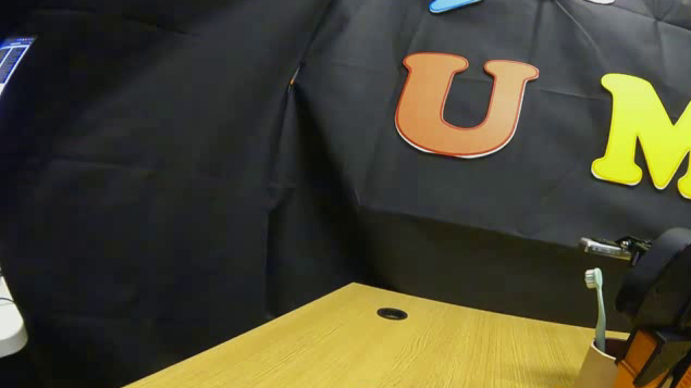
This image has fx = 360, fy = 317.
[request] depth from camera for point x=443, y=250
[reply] 64.3 centimetres from the camera.
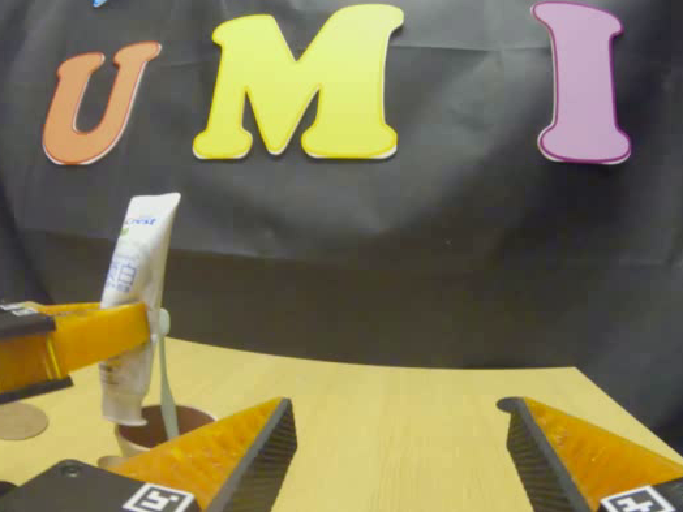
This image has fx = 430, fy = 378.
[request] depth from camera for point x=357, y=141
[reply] 70.5 centimetres from the camera.
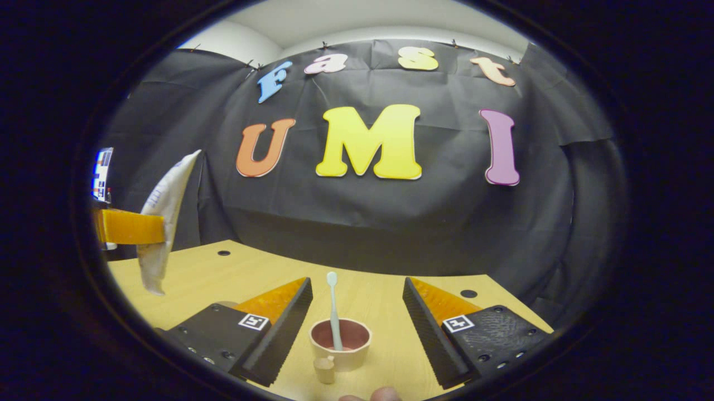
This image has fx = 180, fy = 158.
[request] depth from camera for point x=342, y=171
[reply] 68.9 centimetres from the camera.
